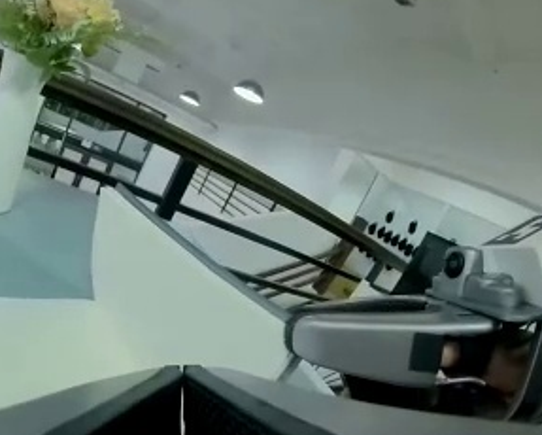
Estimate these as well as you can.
**Question:** Roughly how far is the spot at (372, 101) from the spot at (348, 146) in the actual scene?
A: 205 cm
B: 51 cm
C: 103 cm
D: 410 cm
**Answer:** C

**Question:** From where this photo was taken, how far away is the spot at (372, 101)?
A: 630 cm
B: 419 cm
C: 949 cm
D: 1427 cm
**Answer:** B

**Question:** Does the spot at (223, 17) lie beyond 200 cm of the camera?
A: Yes
B: No
**Answer:** A

**Question:** Is it the case that the spot at (406, 161) is closer to the camera than the spot at (348, 146)?
A: Yes
B: No
**Answer:** A

**Question:** Distance from the spot at (148, 4) to the spot at (284, 356)?
A: 560 cm
B: 1012 cm
**Answer:** A

